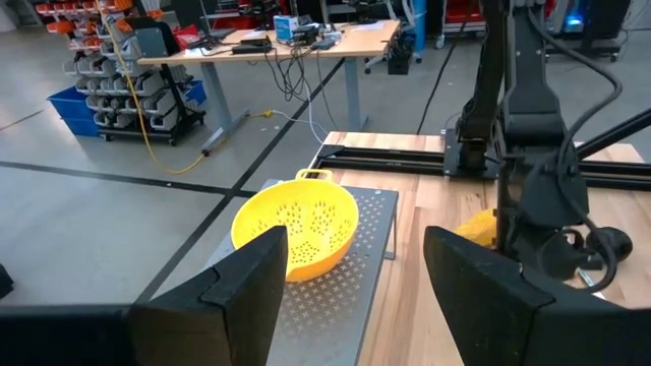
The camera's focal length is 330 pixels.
gripper tip distance to the yellow colander = 0.347 meters
